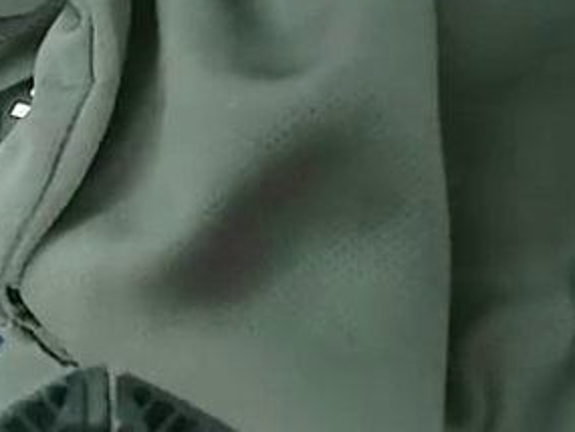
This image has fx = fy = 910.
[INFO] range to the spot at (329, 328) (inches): 5.6
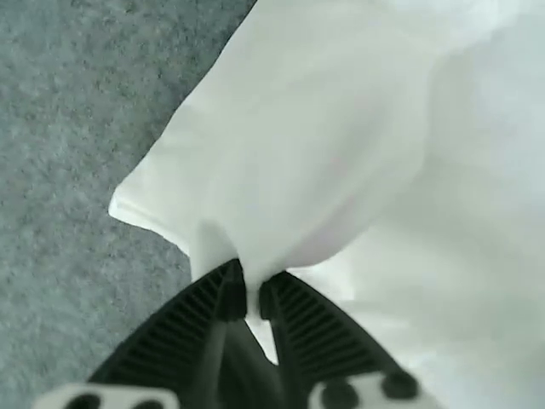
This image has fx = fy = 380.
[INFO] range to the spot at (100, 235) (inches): 8.5
